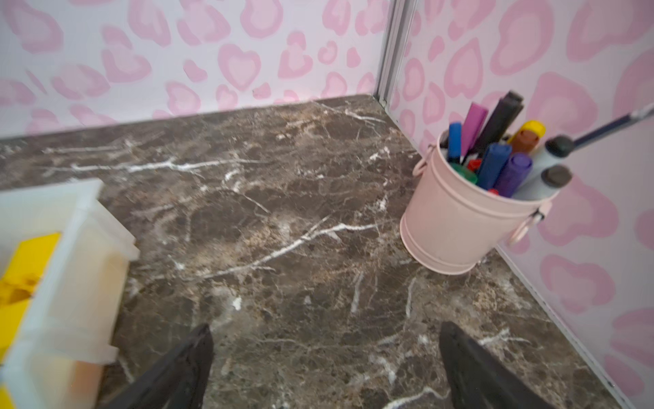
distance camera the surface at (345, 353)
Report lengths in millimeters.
About 201 millimeters from the camera.
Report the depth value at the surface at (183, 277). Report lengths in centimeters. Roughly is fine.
Somewhere near 24 centimeters.
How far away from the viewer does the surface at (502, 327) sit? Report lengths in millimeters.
219 millimeters.
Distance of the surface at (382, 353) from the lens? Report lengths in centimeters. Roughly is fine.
Roughly 20 centimeters from the viewpoint.
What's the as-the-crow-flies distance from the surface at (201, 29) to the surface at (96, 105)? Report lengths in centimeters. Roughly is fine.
Just about 22 centimeters.
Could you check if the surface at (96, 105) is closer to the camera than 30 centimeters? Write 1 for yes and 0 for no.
0
